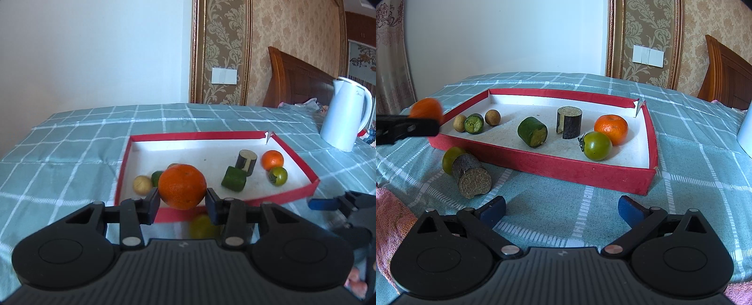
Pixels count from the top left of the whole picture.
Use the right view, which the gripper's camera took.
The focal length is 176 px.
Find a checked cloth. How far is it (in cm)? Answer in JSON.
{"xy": [693, 145], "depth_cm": 23.4}
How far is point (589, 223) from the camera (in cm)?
13.9
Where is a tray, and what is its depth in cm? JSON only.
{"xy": [564, 169], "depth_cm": 16.2}
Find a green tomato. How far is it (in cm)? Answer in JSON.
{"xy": [596, 145], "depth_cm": 18.6}
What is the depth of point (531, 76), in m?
0.559
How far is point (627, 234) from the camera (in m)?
0.066
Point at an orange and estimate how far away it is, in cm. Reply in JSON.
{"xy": [426, 110], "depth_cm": 13.4}
